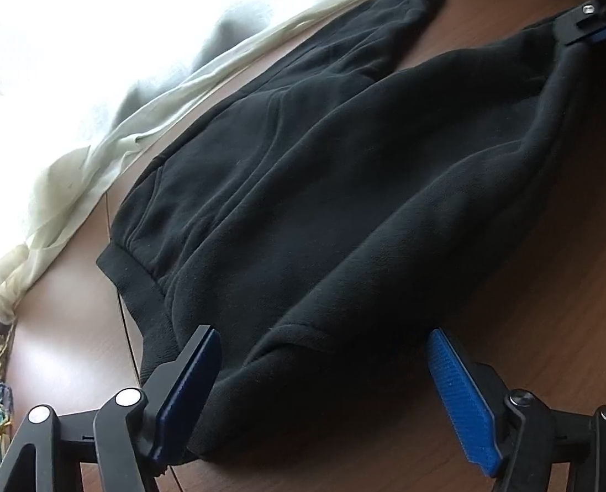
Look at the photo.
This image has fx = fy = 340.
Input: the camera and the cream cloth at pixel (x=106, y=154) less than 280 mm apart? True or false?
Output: False
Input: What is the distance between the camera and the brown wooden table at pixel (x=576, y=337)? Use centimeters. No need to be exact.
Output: 10
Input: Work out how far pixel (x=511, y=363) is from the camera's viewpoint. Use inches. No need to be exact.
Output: 5
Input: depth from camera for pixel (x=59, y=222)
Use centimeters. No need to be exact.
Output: 43
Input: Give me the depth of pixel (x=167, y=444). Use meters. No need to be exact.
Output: 0.06
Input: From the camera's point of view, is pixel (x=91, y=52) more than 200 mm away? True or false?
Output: True
